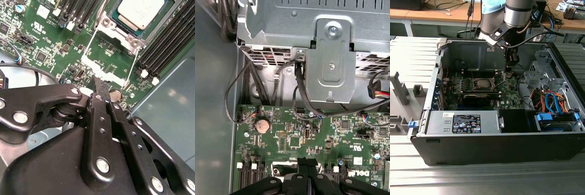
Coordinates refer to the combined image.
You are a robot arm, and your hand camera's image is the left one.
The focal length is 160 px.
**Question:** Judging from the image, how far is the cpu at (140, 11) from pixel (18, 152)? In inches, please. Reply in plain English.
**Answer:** The vector from the cpu at (140, 11) to pixel (18, 152) has a length of 7.7 in.

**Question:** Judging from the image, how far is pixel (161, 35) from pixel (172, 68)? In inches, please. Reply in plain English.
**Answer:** The vector from pixel (161, 35) to pixel (172, 68) has a length of 2.1 in.

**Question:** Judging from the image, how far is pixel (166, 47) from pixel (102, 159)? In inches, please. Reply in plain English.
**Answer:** The vector from pixel (166, 47) to pixel (102, 159) has a length of 7.9 in.

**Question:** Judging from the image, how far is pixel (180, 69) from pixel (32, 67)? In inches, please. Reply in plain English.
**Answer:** The vector from pixel (180, 69) to pixel (32, 67) has a length of 8.0 in.

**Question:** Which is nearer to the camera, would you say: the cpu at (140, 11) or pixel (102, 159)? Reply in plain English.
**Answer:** Of the cpu at (140, 11) and pixel (102, 159), the camera is closer to pixel (102, 159).

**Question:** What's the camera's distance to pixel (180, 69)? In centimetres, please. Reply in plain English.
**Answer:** Pixel (180, 69) appears at a camera distance of 22.1 cm.

